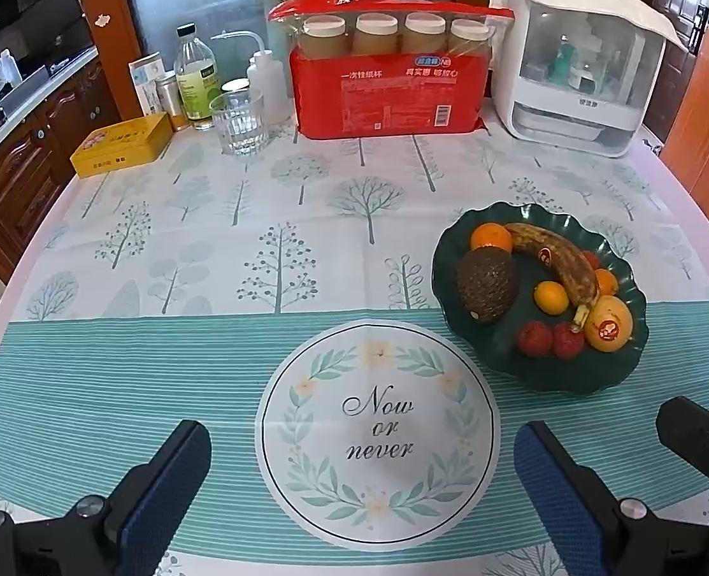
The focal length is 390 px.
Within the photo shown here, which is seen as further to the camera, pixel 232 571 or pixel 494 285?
pixel 494 285

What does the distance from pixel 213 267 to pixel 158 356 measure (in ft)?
0.389

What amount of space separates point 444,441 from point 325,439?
97 millimetres

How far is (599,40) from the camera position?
0.416 m

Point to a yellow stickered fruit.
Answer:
[607, 324]

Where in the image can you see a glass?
[239, 121]

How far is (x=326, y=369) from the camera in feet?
1.113

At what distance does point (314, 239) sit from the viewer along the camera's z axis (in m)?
0.439

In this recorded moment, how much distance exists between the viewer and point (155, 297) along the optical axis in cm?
39.6

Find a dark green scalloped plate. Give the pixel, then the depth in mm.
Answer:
(615, 369), 299 mm

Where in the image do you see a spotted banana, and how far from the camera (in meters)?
[558,260], 0.341 meters

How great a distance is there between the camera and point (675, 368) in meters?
0.315

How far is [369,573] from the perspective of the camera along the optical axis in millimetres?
231

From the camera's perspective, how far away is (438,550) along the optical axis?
23.9cm

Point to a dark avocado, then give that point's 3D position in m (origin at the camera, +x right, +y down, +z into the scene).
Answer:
(486,285), at (0.115, -0.003, 0.326)

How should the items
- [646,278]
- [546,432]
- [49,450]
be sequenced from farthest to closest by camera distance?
1. [646,278]
2. [49,450]
3. [546,432]

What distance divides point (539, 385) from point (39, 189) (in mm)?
1743

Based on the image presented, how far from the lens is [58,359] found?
1.143ft

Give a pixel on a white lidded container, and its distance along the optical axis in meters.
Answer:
(577, 64), 0.457 meters

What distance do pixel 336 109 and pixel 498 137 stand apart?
265mm

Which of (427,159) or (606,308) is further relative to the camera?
(427,159)

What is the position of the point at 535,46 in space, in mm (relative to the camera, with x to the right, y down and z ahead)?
(258, -356, 445)

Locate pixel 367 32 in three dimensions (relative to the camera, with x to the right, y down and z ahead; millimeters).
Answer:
(16, -335, 434)
